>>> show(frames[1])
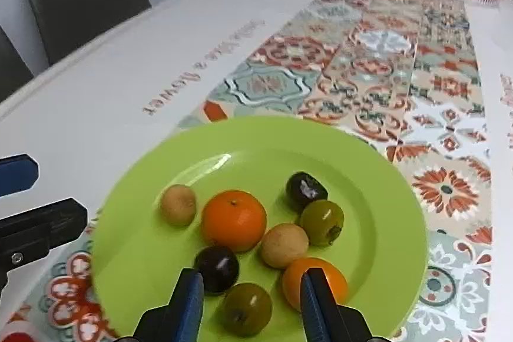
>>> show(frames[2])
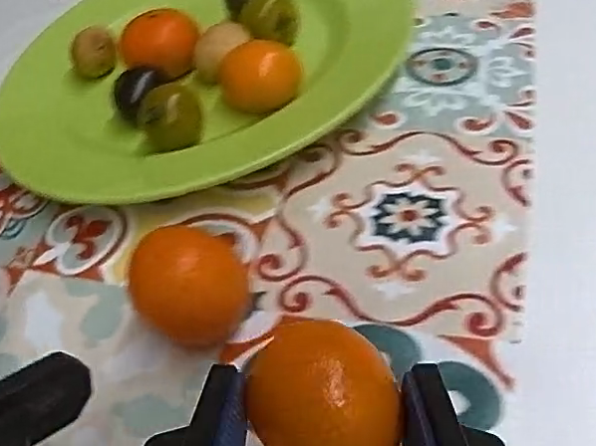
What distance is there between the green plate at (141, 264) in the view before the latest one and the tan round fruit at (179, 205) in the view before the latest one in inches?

Roughly 1.8 in.

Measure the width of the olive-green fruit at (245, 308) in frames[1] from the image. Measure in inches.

Looks like 1.1 in.

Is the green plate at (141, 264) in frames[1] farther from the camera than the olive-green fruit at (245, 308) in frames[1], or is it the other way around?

The green plate is the farther one.

